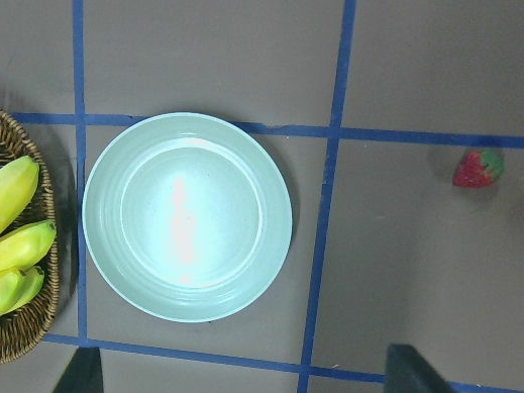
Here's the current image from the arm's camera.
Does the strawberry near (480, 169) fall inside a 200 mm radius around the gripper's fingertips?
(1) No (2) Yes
(1) No
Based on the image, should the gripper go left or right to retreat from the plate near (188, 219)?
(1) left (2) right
(2) right
